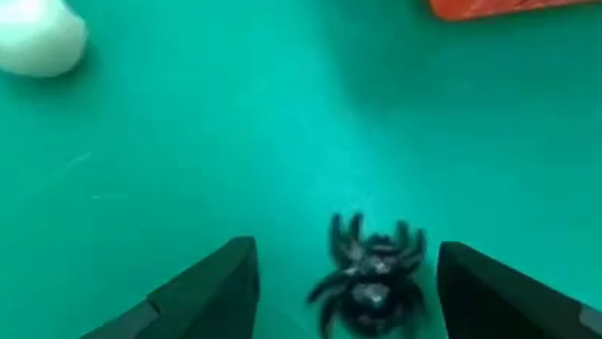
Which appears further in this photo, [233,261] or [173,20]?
[173,20]

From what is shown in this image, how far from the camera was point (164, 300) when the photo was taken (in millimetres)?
74

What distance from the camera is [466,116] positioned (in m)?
0.132

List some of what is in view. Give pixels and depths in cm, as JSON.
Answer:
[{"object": "black spider", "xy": [372, 283], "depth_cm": 11.5}, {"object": "cream skull", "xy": [26, 12], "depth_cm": 10.7}]

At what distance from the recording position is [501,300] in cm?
7.6

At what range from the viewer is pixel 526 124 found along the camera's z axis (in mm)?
134

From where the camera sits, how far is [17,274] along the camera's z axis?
0.355 ft

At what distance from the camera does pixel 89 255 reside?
111 mm

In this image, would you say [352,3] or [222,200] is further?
[352,3]

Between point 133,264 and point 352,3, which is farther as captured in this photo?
point 352,3

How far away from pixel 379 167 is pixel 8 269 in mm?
89

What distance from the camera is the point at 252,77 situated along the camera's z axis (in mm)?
129

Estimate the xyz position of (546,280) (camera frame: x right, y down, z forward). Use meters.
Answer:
(0.061, 0.027, 0.121)

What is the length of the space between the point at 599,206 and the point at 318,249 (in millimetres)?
76

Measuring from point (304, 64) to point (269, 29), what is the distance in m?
0.014

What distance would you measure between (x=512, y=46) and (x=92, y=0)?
11.6 centimetres

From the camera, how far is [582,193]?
129 millimetres

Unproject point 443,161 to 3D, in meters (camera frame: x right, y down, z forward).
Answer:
(0.037, -0.002, 0.128)
